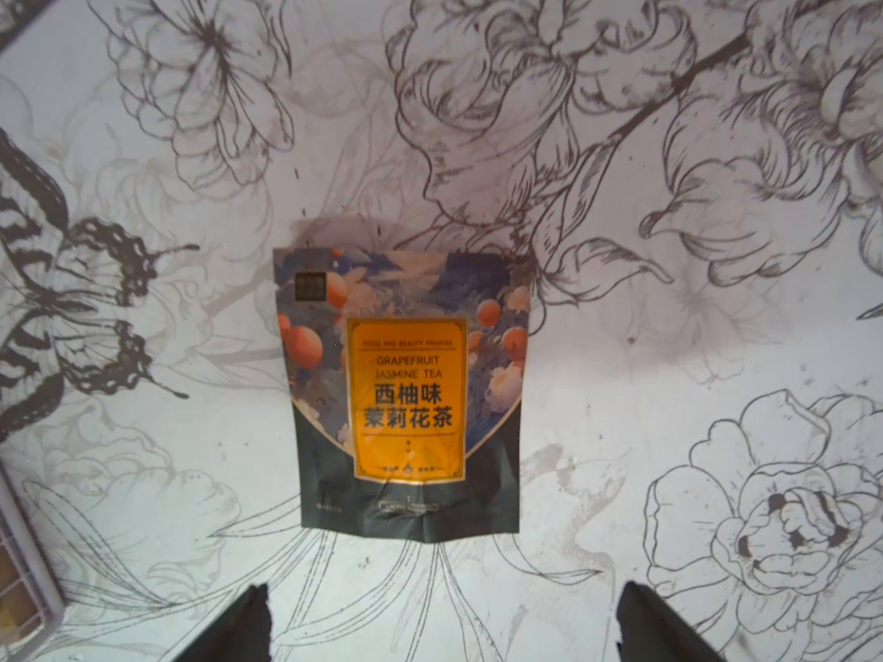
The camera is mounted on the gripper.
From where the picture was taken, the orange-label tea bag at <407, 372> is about 14 centimeters away.
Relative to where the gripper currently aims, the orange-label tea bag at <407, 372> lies 1 centimeter left and 3 centimeters up.
